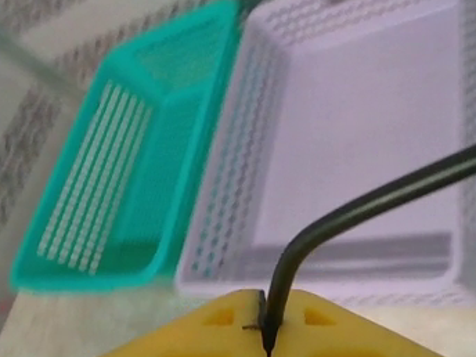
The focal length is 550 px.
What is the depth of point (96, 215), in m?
0.695
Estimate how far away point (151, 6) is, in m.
0.755
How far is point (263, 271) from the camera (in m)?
0.525
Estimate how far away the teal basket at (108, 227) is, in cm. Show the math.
Real span ≈ 35.0 cm
Edges: (84, 291), (201, 9)
Apparent span = √((201 − 84)² + (291 − 9)²) = 305 px
Depth = focal length × real span ÷ apparent span = 550 × 35.0 ÷ 305 = 63.1 cm
